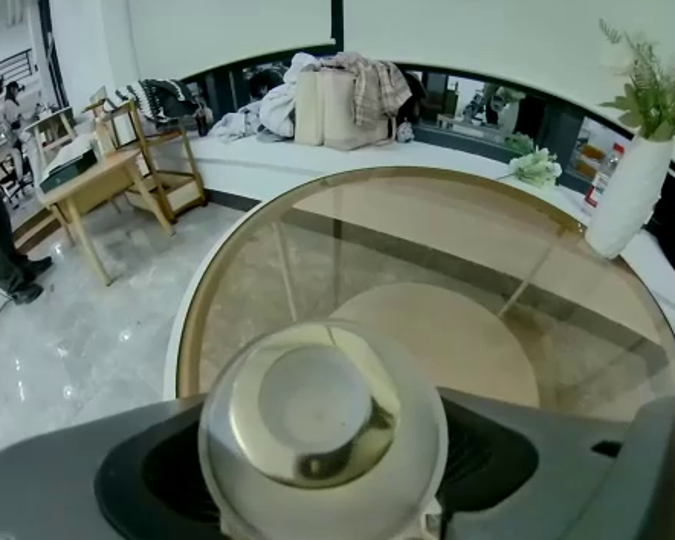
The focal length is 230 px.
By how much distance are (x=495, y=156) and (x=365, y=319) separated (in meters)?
0.82

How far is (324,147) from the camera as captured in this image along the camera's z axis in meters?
0.76

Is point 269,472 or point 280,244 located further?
point 280,244

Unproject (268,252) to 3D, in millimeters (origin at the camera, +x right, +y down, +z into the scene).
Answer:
(-97, -25, 314)

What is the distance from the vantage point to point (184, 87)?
0.87 meters

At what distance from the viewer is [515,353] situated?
1.291 ft

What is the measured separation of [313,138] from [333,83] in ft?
0.67

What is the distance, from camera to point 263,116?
75.4 cm

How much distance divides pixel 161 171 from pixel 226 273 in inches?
71.72

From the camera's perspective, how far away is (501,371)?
0.37 meters

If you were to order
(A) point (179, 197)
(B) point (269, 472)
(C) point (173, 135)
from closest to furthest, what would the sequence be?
(B) point (269, 472) < (C) point (173, 135) < (A) point (179, 197)

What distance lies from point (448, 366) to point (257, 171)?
1.05 m

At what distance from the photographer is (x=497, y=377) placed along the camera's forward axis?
365 mm

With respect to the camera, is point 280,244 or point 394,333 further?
point 394,333

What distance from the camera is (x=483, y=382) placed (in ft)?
1.19

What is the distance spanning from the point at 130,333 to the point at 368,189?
35.81 inches

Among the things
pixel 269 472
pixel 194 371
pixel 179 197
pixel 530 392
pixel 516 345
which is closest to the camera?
pixel 269 472

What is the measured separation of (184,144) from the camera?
3.498ft

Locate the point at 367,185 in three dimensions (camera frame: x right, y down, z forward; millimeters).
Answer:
(55, -157, 415)

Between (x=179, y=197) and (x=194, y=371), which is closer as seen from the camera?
(x=194, y=371)

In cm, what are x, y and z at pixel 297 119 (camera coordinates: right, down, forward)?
(-13.9, -53.2, 73.1)

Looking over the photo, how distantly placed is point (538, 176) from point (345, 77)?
0.68m

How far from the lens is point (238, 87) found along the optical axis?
1.18m
